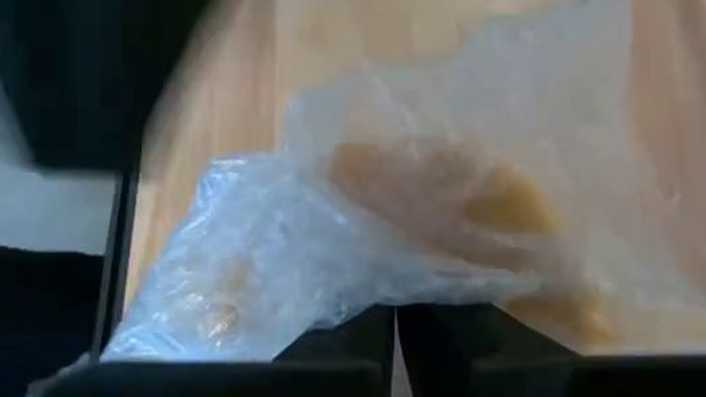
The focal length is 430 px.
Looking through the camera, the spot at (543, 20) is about 23 cm away.
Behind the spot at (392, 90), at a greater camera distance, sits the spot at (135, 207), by 4 cm.
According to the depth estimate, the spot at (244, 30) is 29 cm from the camera.
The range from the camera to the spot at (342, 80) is 25 cm.
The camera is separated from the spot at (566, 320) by 17 cm.
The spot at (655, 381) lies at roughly 3 cm from the camera.
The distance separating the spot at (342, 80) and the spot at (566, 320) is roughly 17 cm.
